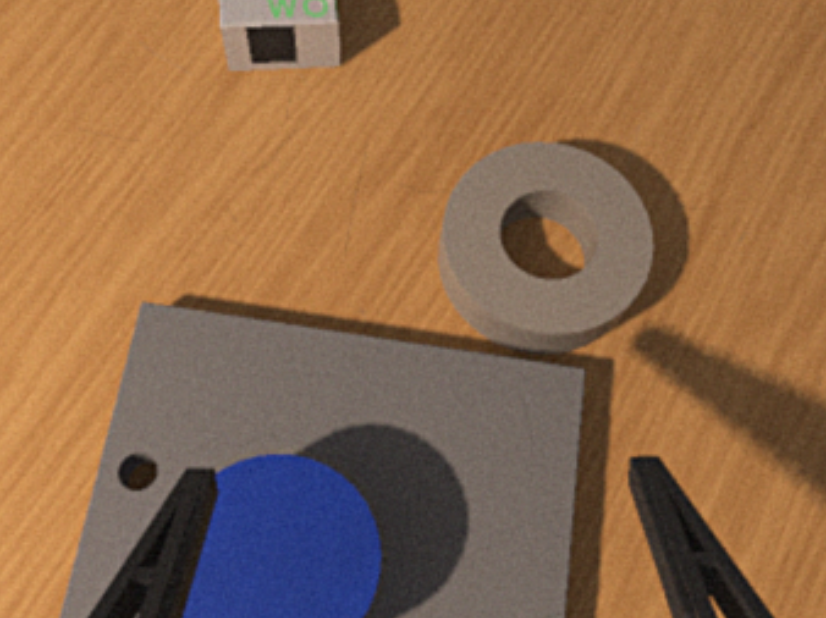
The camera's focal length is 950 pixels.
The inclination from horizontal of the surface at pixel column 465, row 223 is 0°.
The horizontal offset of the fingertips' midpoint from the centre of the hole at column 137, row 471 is 7.9 centimeters.
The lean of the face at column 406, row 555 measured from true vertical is 90°.
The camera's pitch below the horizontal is 68°.
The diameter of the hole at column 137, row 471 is 1.1 centimeters.
